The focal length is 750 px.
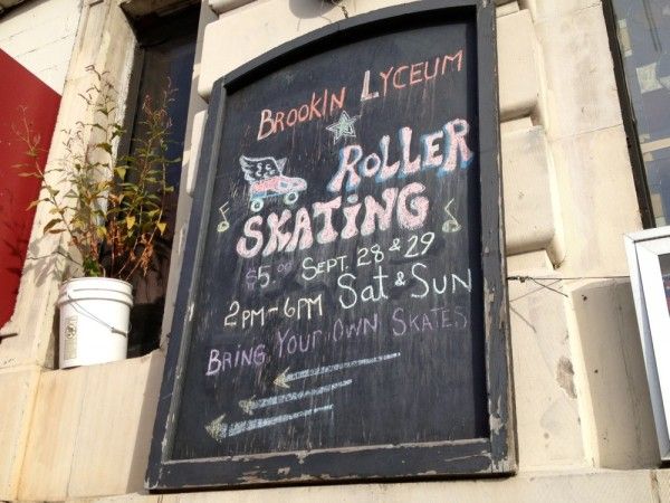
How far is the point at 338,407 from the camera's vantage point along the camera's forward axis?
2.61 m

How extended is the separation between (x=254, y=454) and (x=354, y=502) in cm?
43

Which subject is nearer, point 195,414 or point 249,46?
point 195,414

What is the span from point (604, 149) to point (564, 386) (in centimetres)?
104

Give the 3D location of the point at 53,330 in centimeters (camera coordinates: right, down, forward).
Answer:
(-144, 40, 384)

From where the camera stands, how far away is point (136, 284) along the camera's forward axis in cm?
411

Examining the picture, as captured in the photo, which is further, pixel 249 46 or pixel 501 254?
pixel 249 46

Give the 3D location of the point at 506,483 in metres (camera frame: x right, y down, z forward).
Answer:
(0.52, 0.70, 2.27)

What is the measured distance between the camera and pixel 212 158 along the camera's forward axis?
3.49 m

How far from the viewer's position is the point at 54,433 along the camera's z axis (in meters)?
3.45

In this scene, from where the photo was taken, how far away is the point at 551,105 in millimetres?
3158

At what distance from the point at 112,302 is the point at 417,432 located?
1.83 meters

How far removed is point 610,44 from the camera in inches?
131

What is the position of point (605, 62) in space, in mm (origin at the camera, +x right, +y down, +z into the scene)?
(1138, -795, 3162)

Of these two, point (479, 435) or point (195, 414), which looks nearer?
point (479, 435)

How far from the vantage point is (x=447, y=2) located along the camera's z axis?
10.5ft

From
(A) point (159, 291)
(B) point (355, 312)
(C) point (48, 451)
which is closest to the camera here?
(B) point (355, 312)

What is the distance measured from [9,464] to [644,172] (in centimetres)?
303

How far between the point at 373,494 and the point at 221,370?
2.73ft

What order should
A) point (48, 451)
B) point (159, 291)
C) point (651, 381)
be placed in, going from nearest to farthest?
point (651, 381) → point (48, 451) → point (159, 291)

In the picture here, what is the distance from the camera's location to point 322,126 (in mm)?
3283

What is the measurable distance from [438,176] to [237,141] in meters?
1.10

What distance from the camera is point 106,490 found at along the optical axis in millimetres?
3176
